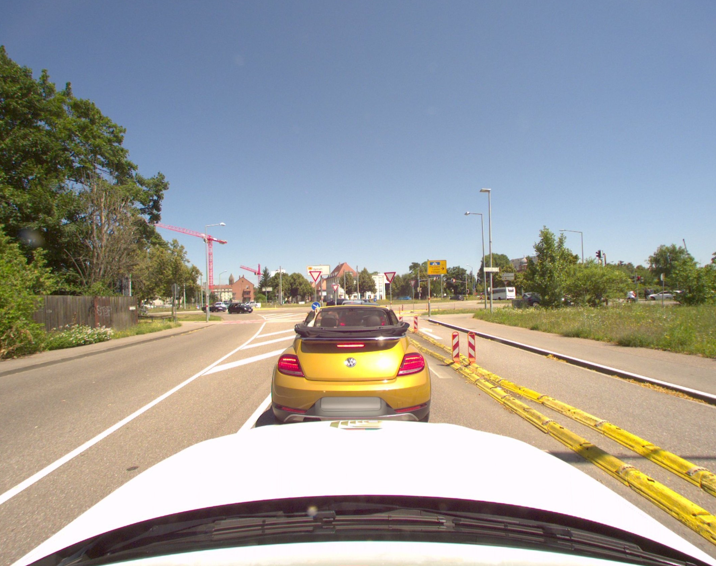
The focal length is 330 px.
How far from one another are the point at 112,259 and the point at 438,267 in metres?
21.4

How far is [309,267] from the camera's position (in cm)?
2563

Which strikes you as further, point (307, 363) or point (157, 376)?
point (157, 376)

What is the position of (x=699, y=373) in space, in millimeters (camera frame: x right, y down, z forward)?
(5875, 1546, 5657)

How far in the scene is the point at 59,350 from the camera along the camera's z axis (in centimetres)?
1164

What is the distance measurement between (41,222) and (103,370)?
11768 mm

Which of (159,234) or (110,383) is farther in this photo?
(159,234)

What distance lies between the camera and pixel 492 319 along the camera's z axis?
17444 mm

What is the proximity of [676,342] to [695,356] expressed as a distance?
103 centimetres

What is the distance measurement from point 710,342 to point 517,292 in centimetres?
7014

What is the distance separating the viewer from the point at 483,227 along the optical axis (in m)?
33.2

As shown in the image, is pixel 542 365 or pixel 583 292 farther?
pixel 583 292

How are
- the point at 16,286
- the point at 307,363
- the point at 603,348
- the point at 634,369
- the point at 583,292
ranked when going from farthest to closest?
the point at 583,292
the point at 16,286
the point at 603,348
the point at 634,369
the point at 307,363

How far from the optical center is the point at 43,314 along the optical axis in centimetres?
1204

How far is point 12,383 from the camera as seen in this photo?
6931mm

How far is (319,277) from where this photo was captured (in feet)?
69.5

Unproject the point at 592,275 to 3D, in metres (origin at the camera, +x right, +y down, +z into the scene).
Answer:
(15.97, -0.46, 22.53)

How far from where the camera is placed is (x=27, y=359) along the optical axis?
965cm

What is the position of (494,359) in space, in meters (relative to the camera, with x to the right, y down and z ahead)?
(3.30, 1.85, 7.89)

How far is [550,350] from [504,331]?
14.9 ft

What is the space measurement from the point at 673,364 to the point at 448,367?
4168mm

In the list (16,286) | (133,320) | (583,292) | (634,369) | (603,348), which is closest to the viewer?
(634,369)

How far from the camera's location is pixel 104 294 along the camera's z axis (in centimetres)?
1643
